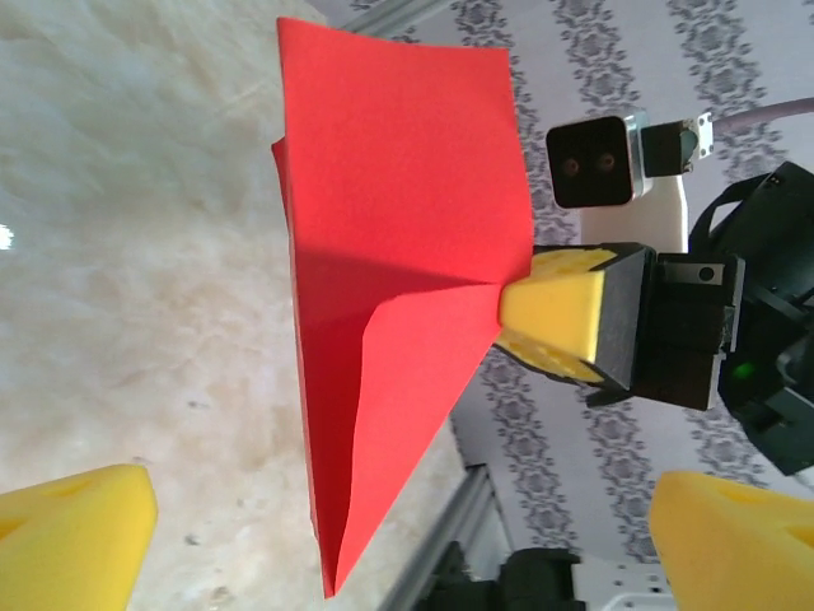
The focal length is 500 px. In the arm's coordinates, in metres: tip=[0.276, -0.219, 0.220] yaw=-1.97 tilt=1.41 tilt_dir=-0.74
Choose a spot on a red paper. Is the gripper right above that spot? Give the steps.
Red paper: pixel (394, 256)
Going straight down, the gripper lands: left of the picture
Error right in the picture ≈ 0.009 m
Error up in the picture ≈ 0.079 m
Picture right, in the arm's axes = (cos(yaw), sin(yaw)) = (cos(-1.97), sin(-1.97)) = (-0.389, -0.921)
Picture up, in the arm's axes = (-sin(yaw), cos(yaw)) = (0.921, -0.389)
Move = error right × picture right + error up × picture up = 0.009 × (-0.389, -0.921) + 0.079 × (0.921, -0.389) = (0.069, -0.039) m
Target = tip + move = (0.276, -0.219) + (0.069, -0.039) = (0.345, -0.258) m
Length of the move = √(0.069² + (-0.039)²) = 0.079 m
Lined up (within 0.02 m)? 0.079 ≥ 0.02, so no
